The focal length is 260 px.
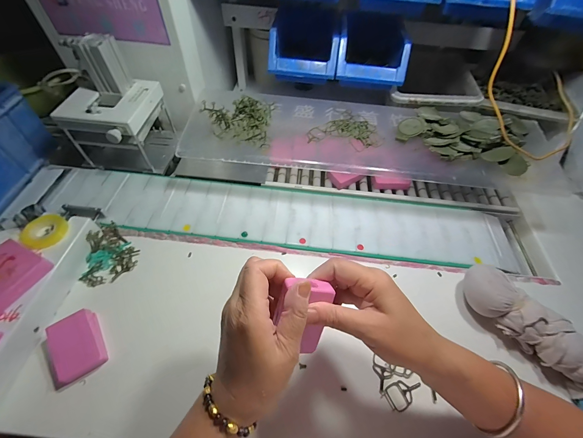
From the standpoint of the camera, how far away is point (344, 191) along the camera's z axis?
0.502 meters

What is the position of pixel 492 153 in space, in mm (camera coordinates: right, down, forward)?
(318, -103, 414)

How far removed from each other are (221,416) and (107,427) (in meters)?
0.193

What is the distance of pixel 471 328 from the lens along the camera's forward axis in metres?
0.376

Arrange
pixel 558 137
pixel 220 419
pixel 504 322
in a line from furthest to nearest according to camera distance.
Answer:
1. pixel 558 137
2. pixel 504 322
3. pixel 220 419

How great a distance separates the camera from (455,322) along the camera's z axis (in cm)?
38.4

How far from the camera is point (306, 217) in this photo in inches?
18.07

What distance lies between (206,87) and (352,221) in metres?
0.400

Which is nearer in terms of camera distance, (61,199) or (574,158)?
(61,199)

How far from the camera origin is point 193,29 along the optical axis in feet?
1.492

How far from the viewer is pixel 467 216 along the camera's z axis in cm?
47.3

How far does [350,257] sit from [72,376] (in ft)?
1.268

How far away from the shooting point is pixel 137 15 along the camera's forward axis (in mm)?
428

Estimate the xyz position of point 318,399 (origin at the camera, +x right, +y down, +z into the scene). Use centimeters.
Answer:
(3.2, 21.5, 31.3)

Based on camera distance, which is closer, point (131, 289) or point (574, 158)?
point (131, 289)

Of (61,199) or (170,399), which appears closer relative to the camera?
(170,399)

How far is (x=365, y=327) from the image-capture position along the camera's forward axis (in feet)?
0.690

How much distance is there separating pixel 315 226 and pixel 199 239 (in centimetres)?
19.3

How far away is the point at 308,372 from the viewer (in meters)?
0.328

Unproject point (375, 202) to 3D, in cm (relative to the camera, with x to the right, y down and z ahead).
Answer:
(15.5, -3.0, 48.3)

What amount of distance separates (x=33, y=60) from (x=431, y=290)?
1.164m

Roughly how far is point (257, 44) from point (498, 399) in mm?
765

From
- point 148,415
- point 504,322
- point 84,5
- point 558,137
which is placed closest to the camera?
point 148,415
